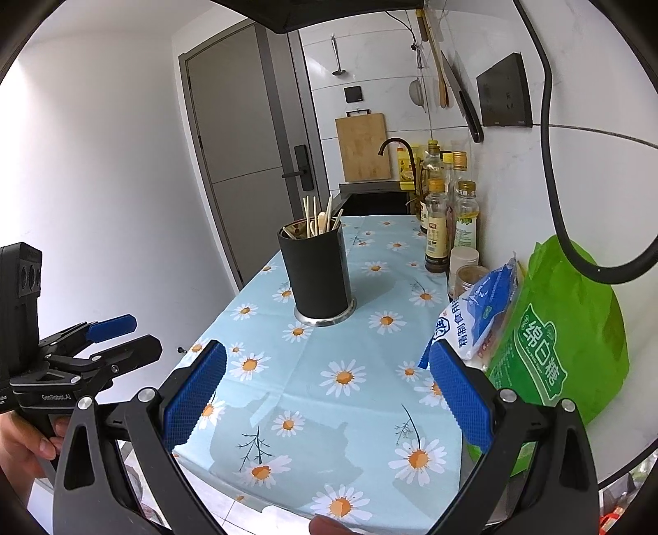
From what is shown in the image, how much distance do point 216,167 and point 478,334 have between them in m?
1.79

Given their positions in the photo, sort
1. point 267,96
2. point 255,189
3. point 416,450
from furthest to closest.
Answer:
point 255,189
point 267,96
point 416,450

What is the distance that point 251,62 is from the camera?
108.6cm

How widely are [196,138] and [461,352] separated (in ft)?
6.28

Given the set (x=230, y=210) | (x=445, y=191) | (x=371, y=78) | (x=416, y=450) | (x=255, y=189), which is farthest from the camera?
(x=230, y=210)

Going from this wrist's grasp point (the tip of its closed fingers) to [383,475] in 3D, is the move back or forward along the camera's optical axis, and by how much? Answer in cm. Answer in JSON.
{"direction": "forward", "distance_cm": 7.1}

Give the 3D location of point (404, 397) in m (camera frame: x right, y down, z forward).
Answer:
(0.099, 0.160, 0.285)

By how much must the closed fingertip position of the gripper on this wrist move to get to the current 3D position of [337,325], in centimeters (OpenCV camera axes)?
(1.8, 5.5, 30.4)

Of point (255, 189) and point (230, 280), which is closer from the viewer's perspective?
point (255, 189)

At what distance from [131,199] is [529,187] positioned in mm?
1677

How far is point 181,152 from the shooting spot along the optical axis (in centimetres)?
142.7

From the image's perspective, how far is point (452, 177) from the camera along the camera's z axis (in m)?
0.43

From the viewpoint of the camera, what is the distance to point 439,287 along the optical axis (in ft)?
1.54

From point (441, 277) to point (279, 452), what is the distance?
1.454 ft

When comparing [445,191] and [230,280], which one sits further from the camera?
[230,280]

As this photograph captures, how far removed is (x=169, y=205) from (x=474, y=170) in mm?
1677

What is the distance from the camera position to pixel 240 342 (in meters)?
0.43

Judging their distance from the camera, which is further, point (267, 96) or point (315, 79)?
point (267, 96)

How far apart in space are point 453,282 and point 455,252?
54 millimetres

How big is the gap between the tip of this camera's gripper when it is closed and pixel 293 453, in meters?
0.21

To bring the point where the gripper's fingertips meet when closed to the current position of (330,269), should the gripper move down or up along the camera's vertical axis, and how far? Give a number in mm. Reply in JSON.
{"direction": "up", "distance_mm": 42}

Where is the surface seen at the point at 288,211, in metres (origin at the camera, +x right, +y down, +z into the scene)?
(-0.243, -0.395, 1.579)

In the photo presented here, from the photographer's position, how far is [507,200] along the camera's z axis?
0.28 m

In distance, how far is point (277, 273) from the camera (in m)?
0.64

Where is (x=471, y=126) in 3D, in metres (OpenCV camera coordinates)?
(0.261, -0.264, 0.343)

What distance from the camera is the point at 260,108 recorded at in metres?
1.25

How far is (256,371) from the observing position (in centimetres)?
36.7
